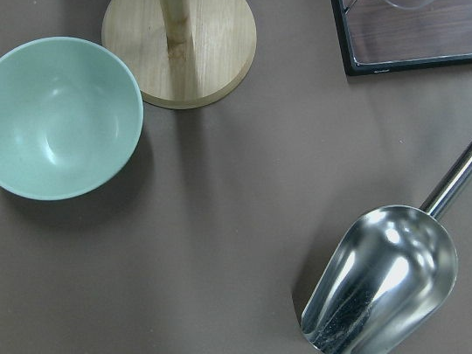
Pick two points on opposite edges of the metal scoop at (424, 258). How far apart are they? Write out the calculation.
Real size ≈ 8.7 cm
Endpoints: (375, 208), (452, 286)
Size in pixels = sqrt((452 - 375)^2 + (286 - 208)^2) = 110 px
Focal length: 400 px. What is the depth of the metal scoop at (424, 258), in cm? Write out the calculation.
Depth = focal length * real size / size in pixels = 400 * 8.7 / 110 = 31.6 cm
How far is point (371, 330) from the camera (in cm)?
33.8
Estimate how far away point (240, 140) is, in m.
0.383
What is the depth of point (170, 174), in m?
0.371
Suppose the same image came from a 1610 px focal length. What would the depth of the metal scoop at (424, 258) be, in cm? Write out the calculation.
Depth = focal length * real size / size in pixels = 1610 * 8.7 / 110 = 127.3 cm
